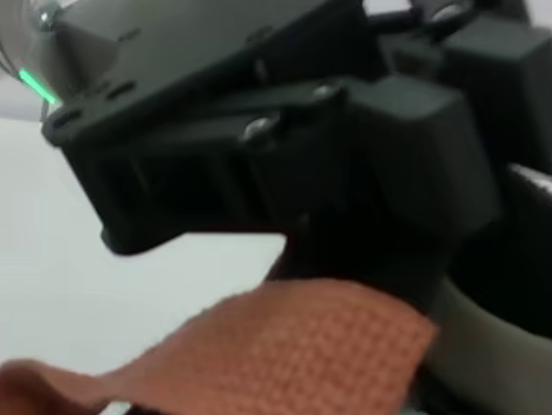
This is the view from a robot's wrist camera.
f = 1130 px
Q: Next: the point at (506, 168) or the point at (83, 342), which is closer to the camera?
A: The point at (506, 168)
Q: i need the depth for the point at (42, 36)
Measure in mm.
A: Approximately 260 millimeters
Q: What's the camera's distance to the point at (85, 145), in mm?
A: Approximately 186 millimeters
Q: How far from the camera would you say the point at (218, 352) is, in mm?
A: Approximately 167 millimeters
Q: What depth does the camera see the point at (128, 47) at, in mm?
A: Approximately 212 millimeters
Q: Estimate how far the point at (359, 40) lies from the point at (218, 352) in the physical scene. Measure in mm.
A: Approximately 59 millimeters
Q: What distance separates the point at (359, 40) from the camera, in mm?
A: Approximately 191 millimeters
